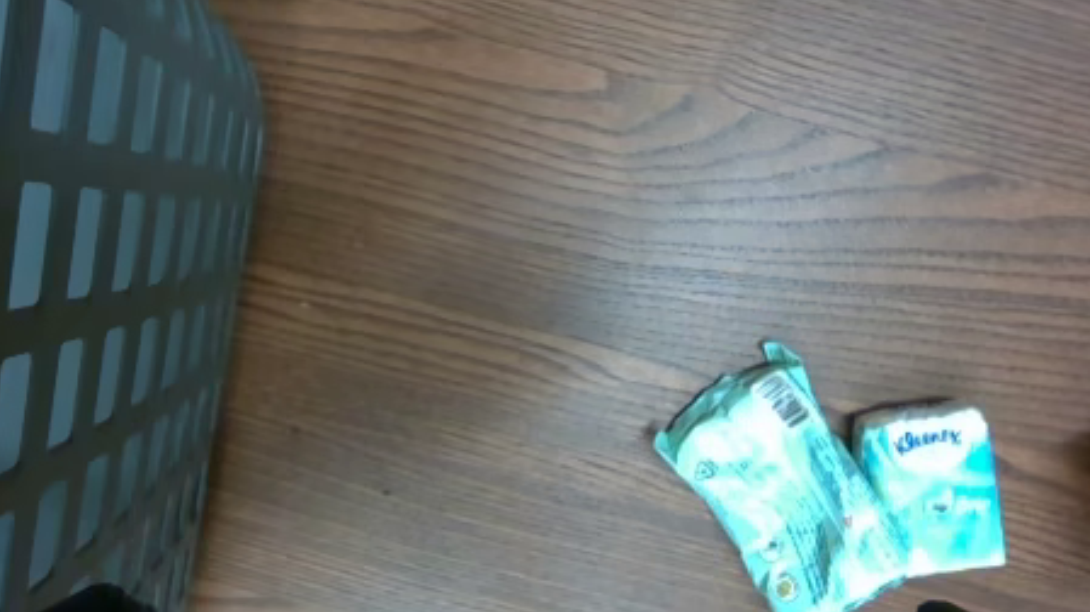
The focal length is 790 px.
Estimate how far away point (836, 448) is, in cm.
35.7
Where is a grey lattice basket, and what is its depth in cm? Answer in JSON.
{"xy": [59, 273], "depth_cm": 17.1}
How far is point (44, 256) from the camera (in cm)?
16.3
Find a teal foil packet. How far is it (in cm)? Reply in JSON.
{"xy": [748, 443], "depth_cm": 35.7}
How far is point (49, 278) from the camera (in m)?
0.168
